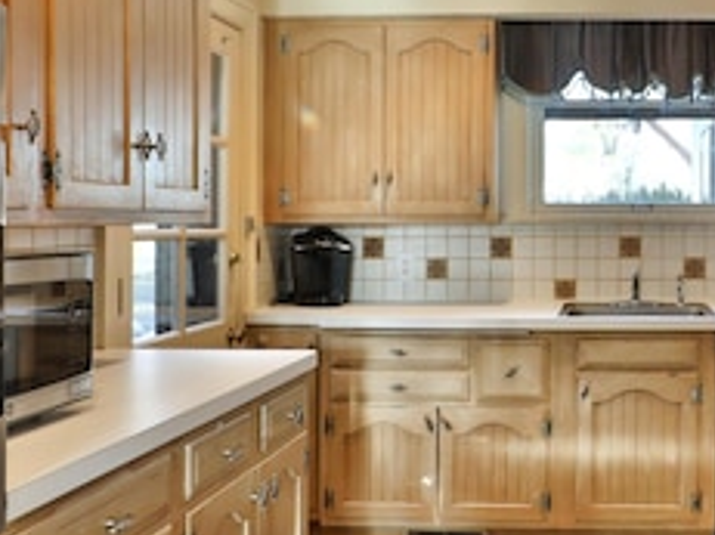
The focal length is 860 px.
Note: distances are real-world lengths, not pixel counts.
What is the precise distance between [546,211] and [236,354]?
1799mm

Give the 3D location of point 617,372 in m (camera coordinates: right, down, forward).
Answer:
(1.00, 0.41, 3.22)

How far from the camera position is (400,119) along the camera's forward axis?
3.70 metres

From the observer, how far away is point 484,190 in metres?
3.59

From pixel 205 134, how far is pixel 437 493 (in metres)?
1.69

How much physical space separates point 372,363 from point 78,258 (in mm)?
1673

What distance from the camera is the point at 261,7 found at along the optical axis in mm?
3771

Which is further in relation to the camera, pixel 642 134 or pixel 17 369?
pixel 642 134

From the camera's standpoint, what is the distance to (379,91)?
3710 millimetres

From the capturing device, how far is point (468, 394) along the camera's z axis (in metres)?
3.39

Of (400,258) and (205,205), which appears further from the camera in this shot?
(400,258)

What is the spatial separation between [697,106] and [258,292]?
81.8 inches

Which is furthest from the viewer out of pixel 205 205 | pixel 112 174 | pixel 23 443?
pixel 205 205

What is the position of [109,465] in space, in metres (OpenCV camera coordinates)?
(-0.38, 0.32, 1.63)

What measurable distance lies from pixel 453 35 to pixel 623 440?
1.80 meters

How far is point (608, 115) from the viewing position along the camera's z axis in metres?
3.82

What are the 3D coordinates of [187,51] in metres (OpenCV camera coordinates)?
(-0.41, -0.57, 2.43)

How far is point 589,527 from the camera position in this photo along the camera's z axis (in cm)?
328

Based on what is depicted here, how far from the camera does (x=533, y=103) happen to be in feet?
12.7

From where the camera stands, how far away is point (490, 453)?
3.38 meters

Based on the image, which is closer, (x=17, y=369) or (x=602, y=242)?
(x=17, y=369)

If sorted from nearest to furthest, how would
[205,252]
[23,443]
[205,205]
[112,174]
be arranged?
[23,443], [112,174], [205,205], [205,252]

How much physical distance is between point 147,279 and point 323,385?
780 mm
